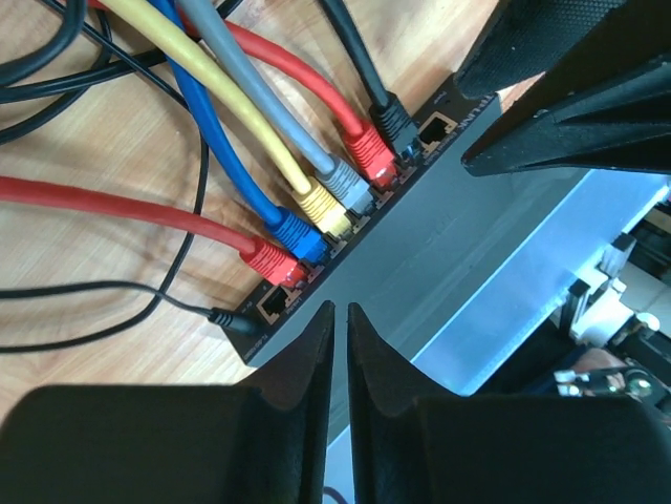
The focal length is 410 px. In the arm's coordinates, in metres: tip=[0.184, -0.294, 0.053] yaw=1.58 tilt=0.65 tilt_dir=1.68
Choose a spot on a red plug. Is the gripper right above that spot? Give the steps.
Red plug: at (276, 265)
Where the gripper would land: (292, 259)
Error right in the picture ≈ -0.008 m
Error up in the picture ≈ 0.002 m
Picture right, in the arm's axes = (cos(yaw), sin(yaw)) = (cos(1.58), sin(1.58)) = (-0.009, 1.000)
Picture up, in the arm's axes = (-sin(yaw), cos(yaw)) = (-1.000, -0.009)
Move = error right × picture right + error up × picture up = -0.008 × (-0.009, 1.000) + 0.002 × (-1.000, -0.009) = (-0.002, -0.008) m
Goal = tip + move = (0.184, -0.294) + (-0.002, -0.008) = (0.182, -0.302) m
Distance to move = √((-0.002)² + (-0.008)²) = 0.008 m
Lined up (within 0.02 m)? 0.008 < 0.02, so yes
